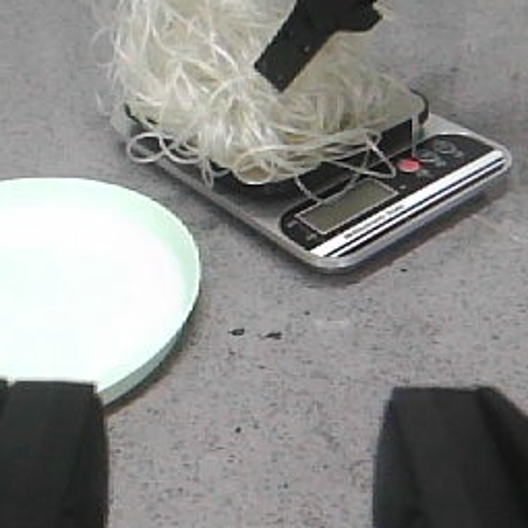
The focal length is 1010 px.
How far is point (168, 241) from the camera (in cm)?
51.0
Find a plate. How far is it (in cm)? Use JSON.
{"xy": [44, 280], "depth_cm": 50.8}
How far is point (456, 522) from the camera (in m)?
0.092
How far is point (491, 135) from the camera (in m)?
0.615
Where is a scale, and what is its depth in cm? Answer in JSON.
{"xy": [338, 218], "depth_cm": 51.0}
